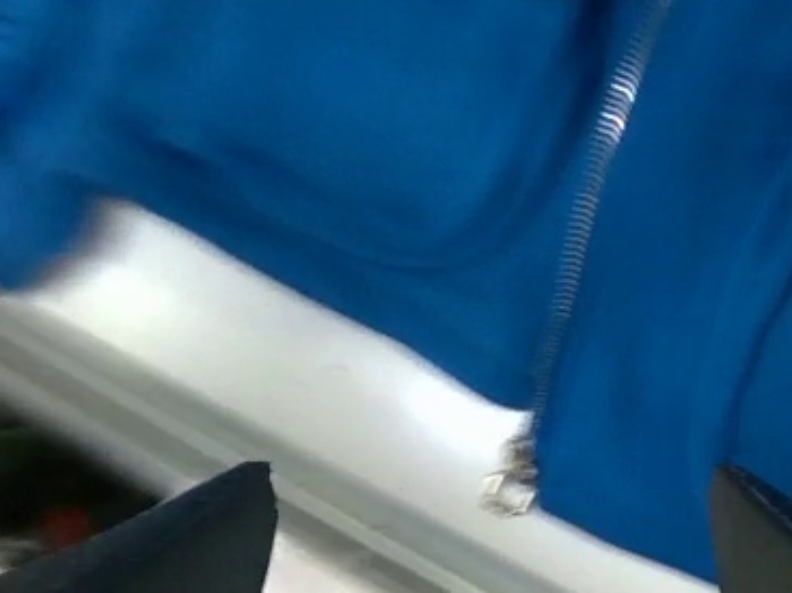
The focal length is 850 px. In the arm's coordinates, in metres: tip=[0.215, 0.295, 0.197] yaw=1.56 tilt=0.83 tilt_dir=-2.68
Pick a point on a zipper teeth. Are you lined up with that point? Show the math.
Zipper teeth: pixel (620, 93)
Going straight down, the gripper lands at: (718, 370)
Error right in the picture ≈ -0.031 m
Error up in the picture ≈ 0.092 m
Picture right, in the arm's axes = (cos(yaw), sin(yaw)) = (cos(1.56), sin(1.56)) = (0.011, 1.000)
Picture up, in the arm's axes = (-sin(yaw), cos(yaw)) = (-1.000, 0.011)
Move = error right · picture right + error up · picture up = -0.031 · (0.011, 1.000) + 0.092 · (-1.000, 0.011) = (-0.092, -0.030) m
Target = tip + move = (0.215, 0.295) + (-0.092, -0.030) = (0.123, 0.265) m
Length of the move = √((-0.092)² + (-0.030)²) = 0.097 m
Lined up (within 0.02 m)? 0.097 ≥ 0.02, so no
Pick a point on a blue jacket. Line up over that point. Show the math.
Blue jacket: pixel (788, 171)
Going straight down, the gripper lands at: (718, 370)
Error right in the picture ≈ 0.021 m
Error up in the picture ≈ 0.066 m
Picture right, in the arm's axes = (cos(yaw), sin(yaw)) = (cos(1.56), sin(1.56)) = (0.011, 1.000)
Picture up, in the arm's axes = (-sin(yaw), cos(yaw)) = (-1.000, 0.011)
Move = error right · picture right + error up · picture up = 0.021 · (0.011, 1.000) + 0.066 · (-1.000, 0.011) = (-0.066, 0.022) m
Target = tip + move = (0.215, 0.295) + (-0.066, 0.022) = (0.149, 0.317) m
Length of the move = √((-0.066)² + 0.022²) = 0.070 m
Lined up to begin with (within 0.02 m)? 0.070 ≥ 0.02, so no
